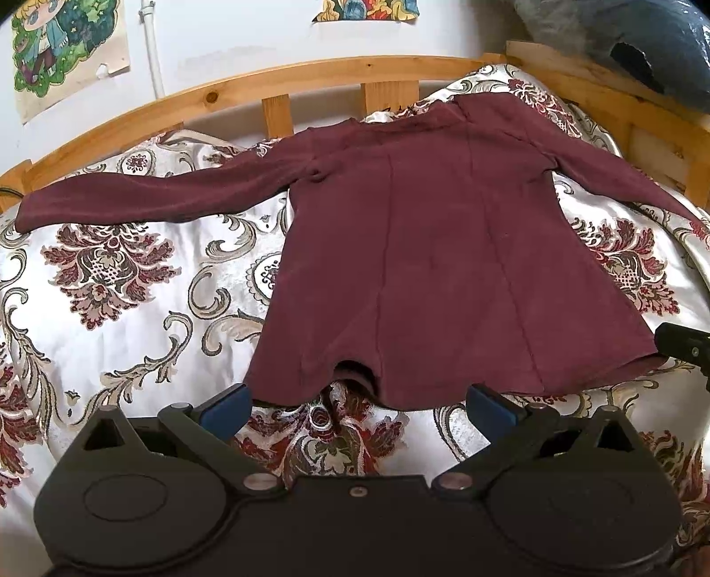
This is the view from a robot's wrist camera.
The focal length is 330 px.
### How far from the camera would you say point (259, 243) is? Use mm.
364 millimeters.

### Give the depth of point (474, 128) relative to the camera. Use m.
0.437 meters.

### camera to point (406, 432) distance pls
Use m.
0.205 meters.

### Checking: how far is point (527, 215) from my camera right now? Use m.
0.352 meters.

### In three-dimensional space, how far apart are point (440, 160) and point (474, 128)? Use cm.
9.9 centimeters.

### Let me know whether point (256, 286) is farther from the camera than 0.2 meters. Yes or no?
Yes.

